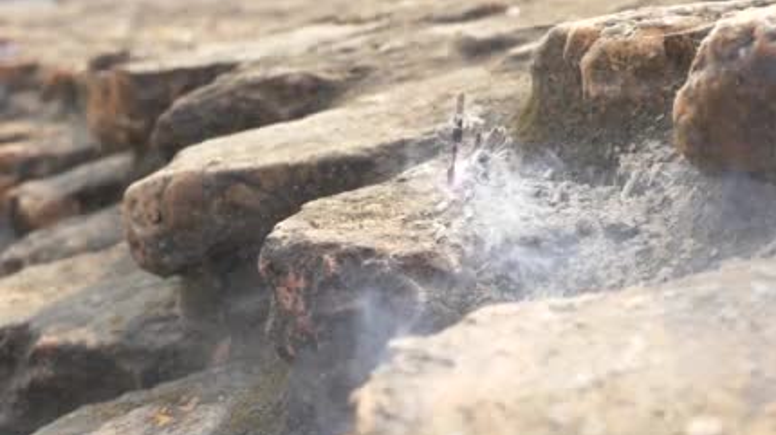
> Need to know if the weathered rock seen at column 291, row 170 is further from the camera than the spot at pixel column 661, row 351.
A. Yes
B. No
A.
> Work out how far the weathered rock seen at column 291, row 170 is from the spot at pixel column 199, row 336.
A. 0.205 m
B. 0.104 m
B.
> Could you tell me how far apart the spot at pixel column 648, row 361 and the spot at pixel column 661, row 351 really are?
0.007 m
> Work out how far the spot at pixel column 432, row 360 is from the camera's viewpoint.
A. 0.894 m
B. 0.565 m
B.
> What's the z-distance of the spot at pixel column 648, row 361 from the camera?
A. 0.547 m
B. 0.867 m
A.
